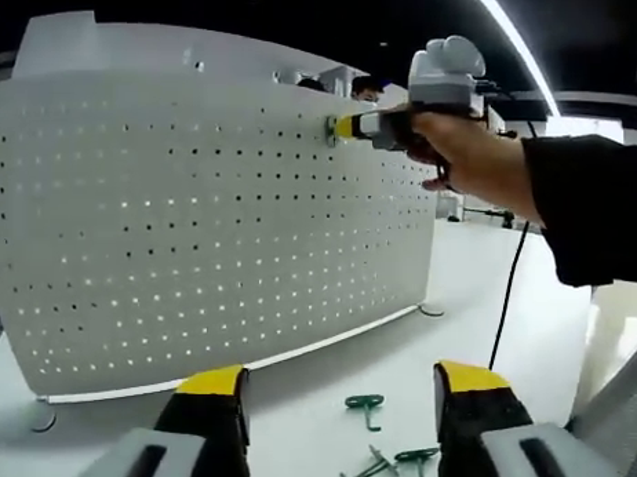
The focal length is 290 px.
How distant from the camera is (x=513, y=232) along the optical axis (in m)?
1.559

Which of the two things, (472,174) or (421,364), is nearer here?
(472,174)

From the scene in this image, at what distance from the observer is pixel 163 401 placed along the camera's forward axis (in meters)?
0.277

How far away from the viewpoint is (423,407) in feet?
0.956

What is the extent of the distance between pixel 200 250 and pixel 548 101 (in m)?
4.898

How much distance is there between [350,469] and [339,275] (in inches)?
10.83

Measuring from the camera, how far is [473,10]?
194.2cm

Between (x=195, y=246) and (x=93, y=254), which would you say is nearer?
(x=93, y=254)

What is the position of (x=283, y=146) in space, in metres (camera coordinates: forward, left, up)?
(0.340, 0.044, 0.110)

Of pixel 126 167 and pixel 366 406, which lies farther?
pixel 366 406

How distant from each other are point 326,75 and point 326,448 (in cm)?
330.4

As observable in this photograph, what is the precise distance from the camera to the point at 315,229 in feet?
1.280

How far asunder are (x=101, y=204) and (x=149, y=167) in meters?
0.065

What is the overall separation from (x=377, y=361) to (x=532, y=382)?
23.9 centimetres

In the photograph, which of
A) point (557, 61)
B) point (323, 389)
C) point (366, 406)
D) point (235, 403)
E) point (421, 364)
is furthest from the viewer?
point (557, 61)

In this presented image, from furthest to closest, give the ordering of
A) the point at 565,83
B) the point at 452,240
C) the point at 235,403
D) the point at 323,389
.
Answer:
1. the point at 565,83
2. the point at 452,240
3. the point at 323,389
4. the point at 235,403

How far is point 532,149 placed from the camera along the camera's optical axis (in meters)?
0.189

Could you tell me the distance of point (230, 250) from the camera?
0.327m

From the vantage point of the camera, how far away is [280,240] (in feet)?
1.192

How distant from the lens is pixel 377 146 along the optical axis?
312 millimetres

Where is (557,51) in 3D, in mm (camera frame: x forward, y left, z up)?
(2107, -2926, 2320)

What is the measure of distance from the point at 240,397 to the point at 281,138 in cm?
30.7

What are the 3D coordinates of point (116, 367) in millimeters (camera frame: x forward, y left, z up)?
(260, 242, -153)
